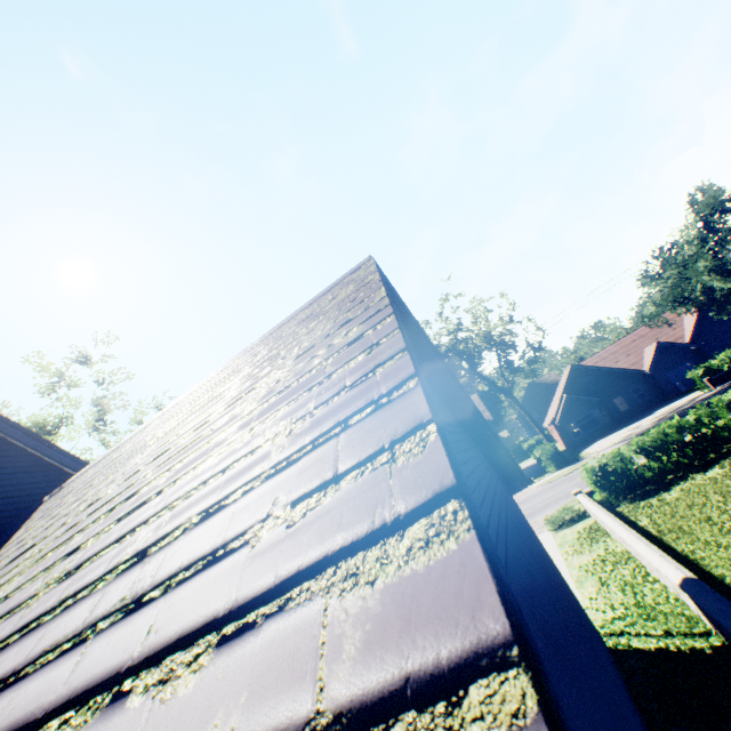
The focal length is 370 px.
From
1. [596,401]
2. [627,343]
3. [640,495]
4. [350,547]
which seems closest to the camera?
[350,547]

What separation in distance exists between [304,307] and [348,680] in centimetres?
565

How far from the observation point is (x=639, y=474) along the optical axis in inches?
635

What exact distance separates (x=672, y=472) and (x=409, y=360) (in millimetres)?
19438

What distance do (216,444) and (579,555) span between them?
14332 millimetres

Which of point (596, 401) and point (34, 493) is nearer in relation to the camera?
point (34, 493)

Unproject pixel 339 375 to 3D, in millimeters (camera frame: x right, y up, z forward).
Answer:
(-150, -57, 2129)

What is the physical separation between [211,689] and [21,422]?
86.4 ft

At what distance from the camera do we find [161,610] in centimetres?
128

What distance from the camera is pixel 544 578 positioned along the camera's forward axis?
16.9 ft

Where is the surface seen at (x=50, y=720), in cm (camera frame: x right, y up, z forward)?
(-101, -114, 117)

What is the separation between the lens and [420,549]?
81 cm

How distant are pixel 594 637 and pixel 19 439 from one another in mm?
13557

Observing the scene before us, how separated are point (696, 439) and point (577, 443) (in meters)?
26.3

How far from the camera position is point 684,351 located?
36781 mm

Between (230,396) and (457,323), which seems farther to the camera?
(457,323)

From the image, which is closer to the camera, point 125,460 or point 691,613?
point 125,460

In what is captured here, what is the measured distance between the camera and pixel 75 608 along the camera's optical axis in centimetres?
180

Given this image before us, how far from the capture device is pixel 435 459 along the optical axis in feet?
3.34

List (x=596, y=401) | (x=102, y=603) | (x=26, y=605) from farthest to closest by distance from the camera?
(x=596, y=401)
(x=26, y=605)
(x=102, y=603)

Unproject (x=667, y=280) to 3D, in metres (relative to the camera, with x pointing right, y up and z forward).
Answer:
(29.32, 8.26, 35.47)

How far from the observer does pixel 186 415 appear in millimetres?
4699

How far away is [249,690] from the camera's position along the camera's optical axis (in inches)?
31.3
